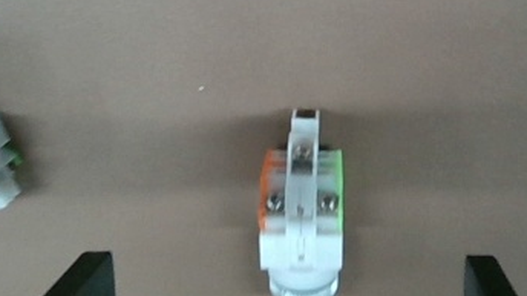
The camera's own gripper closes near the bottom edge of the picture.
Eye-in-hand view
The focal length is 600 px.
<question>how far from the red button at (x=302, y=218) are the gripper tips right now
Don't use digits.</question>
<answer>Five centimetres</answer>
